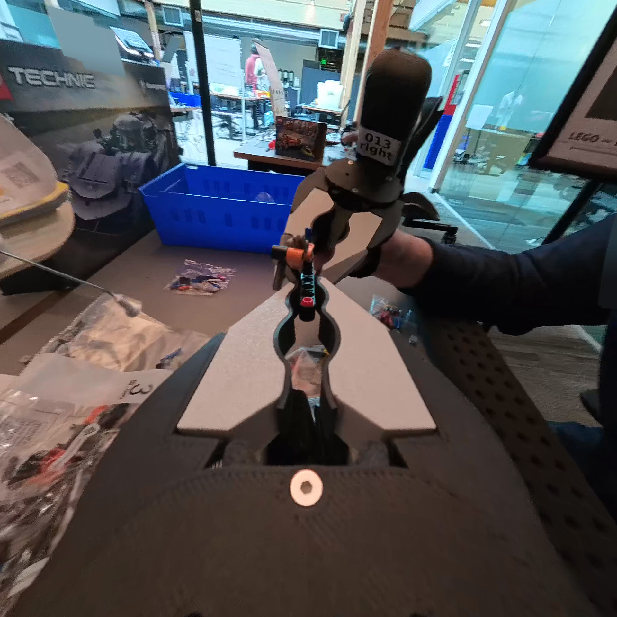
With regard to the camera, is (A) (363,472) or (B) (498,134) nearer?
(A) (363,472)

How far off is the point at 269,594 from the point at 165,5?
768.3 cm

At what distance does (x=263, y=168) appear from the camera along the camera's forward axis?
161.7 centimetres

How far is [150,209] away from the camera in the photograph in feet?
1.45

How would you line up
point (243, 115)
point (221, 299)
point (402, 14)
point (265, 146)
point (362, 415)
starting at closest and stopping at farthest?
point (362, 415) < point (221, 299) < point (265, 146) < point (243, 115) < point (402, 14)

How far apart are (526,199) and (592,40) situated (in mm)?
1515

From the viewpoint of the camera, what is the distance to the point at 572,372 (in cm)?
139.3

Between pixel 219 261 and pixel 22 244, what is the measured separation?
0.31 m

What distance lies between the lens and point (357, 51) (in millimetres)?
4688

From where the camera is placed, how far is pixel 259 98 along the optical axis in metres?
4.57

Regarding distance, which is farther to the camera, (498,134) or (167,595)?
(498,134)

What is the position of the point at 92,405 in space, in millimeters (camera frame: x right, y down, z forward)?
(-196, 88, 234)

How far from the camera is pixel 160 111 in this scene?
1.661 feet

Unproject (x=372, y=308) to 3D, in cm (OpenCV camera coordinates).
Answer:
(10.1, 0.0, 40.6)

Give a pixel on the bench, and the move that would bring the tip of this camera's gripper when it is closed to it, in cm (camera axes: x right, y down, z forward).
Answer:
(140, 277), offset (-26.6, -3.4, 25.7)

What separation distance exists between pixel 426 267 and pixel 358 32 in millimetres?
6459

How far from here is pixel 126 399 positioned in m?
0.23

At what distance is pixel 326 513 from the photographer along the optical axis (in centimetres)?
4.6
